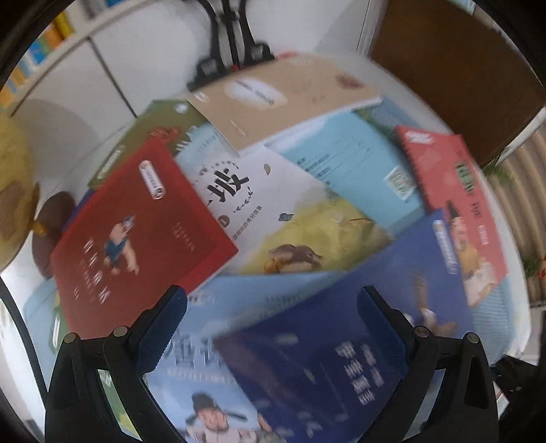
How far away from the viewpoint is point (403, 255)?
0.498 ft

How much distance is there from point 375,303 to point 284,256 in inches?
3.35

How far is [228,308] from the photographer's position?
0.15 metres

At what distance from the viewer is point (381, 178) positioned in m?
0.19

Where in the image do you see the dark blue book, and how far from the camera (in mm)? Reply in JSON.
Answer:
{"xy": [334, 358], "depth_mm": 132}

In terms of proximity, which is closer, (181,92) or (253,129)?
(253,129)

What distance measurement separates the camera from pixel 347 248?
0.16 meters

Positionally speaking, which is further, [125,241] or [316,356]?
[125,241]

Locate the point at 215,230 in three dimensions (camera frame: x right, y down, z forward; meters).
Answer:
(-0.042, 0.002, 0.157)

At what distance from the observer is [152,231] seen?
162mm

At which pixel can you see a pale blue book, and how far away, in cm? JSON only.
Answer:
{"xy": [358, 164], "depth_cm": 19.2}

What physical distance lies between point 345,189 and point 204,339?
0.581 ft

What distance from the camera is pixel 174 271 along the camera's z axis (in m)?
0.15

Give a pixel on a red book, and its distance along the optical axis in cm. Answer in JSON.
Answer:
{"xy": [137, 239], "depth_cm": 16.1}

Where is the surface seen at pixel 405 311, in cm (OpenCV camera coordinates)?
(11.6, 7.3, 14.2)

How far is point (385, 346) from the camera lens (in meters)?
0.07

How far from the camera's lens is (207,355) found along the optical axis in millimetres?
140

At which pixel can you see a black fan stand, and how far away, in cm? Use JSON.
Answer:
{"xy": [232, 51], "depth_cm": 23.5}

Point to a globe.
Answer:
(14, 191)

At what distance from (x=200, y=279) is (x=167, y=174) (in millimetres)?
103

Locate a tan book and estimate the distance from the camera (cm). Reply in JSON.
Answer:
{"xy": [283, 95], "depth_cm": 22.0}

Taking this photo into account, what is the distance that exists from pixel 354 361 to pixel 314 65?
0.39 metres

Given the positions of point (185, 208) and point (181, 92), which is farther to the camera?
point (181, 92)
